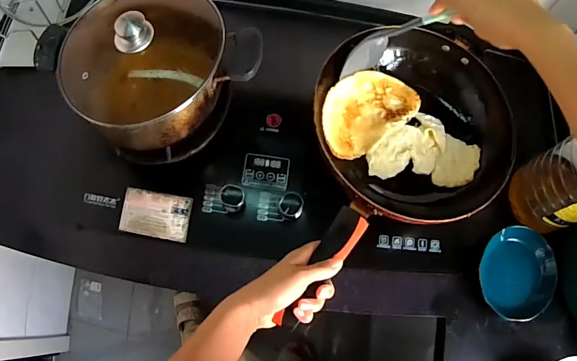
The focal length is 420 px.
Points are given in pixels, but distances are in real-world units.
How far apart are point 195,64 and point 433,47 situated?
397 millimetres

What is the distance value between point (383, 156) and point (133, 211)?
42.3 cm

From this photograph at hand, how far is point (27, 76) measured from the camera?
0.79 m

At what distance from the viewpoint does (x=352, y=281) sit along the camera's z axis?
2.192 feet

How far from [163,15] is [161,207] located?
312 mm

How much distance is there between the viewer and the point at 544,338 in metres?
0.65

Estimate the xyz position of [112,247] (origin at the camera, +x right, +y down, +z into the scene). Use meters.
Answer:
(-0.305, 0.117, 0.669)

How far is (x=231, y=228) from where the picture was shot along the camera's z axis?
2.276ft

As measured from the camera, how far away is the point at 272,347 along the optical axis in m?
1.54

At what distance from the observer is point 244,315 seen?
41.6 cm

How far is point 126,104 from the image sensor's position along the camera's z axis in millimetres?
610

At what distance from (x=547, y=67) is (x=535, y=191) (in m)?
0.42

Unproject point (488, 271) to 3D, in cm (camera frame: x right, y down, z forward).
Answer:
(34.1, 16.3, 65.3)

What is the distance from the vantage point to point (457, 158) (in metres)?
0.64

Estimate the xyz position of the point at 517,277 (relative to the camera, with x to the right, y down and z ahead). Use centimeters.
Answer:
(40.1, 18.0, 64.9)

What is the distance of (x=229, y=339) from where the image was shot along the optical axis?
40.7 cm
